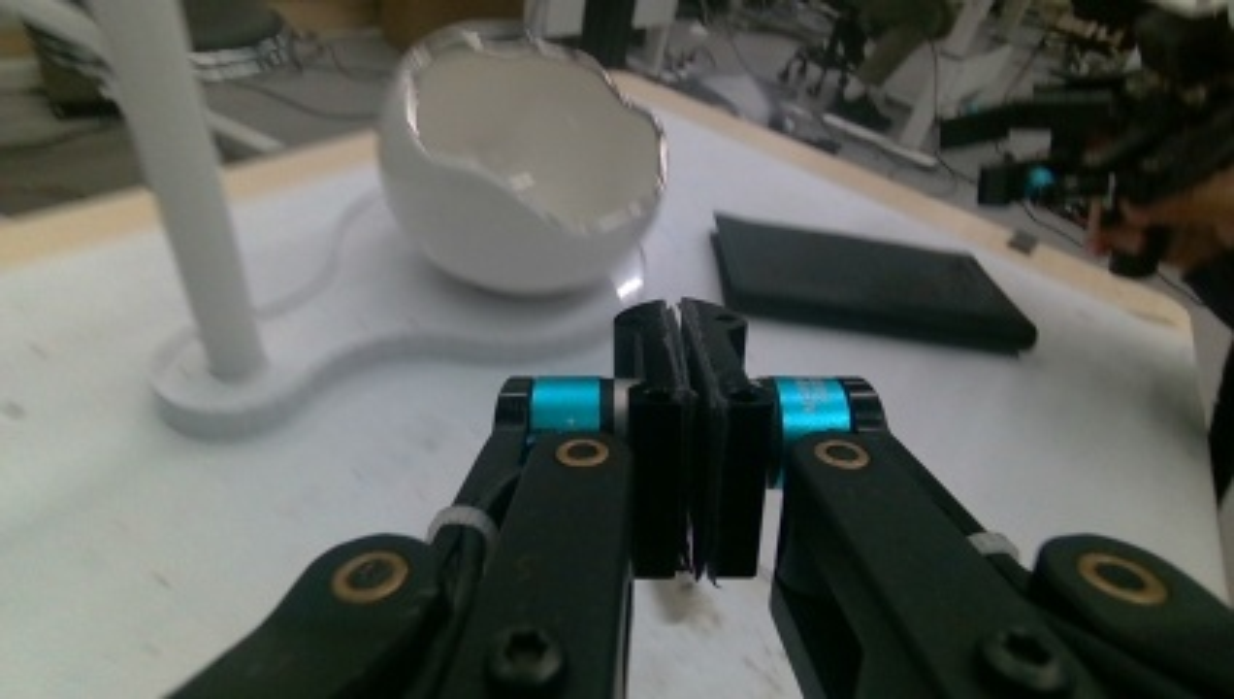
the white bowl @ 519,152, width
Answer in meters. 0.125 meters
